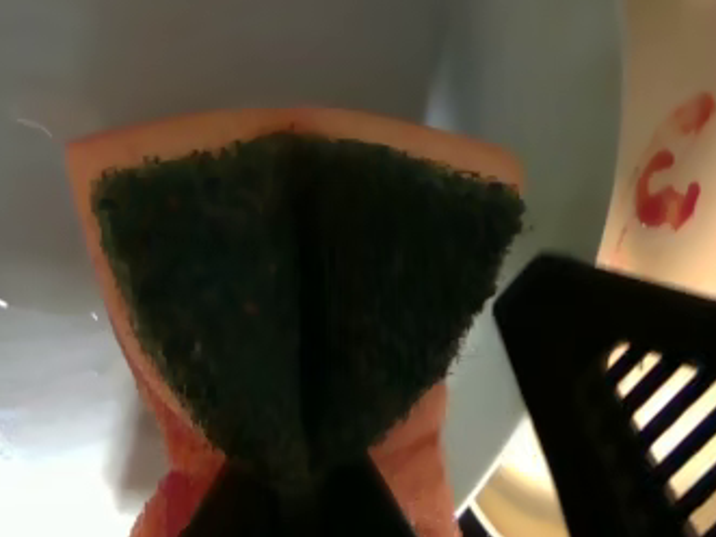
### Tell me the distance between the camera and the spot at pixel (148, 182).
around 0.07 m

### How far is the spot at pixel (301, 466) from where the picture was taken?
around 0.08 m

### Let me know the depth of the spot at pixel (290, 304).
around 0.07 m

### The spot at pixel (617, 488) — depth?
around 0.11 m

